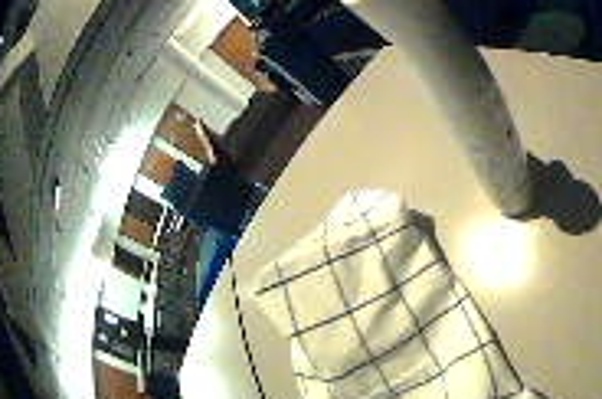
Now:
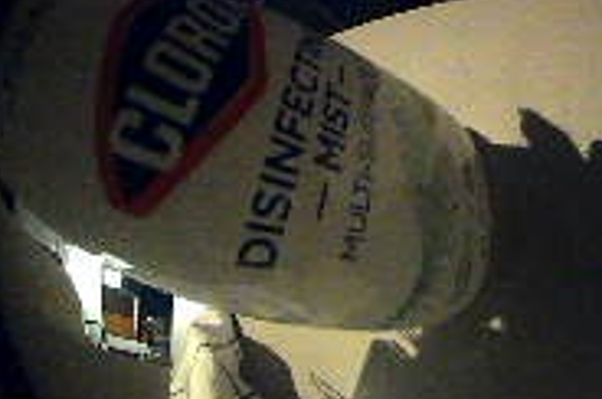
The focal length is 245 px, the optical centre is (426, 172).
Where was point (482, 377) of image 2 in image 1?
[550, 210]
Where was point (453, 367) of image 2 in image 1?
[539, 206]
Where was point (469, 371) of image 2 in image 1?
[545, 207]
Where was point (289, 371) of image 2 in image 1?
[433, 221]
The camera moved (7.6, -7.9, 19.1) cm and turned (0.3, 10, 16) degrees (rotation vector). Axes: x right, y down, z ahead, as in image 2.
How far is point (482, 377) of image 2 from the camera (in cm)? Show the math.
Match in image 1: (550, 210)
Lens distortion: too large to triangulate
Depth by eye ~ 8.6 cm
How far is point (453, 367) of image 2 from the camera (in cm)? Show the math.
Match in image 1: (539, 206)
Lens distortion: too large to triangulate
Depth by eye ~ 9.3 cm
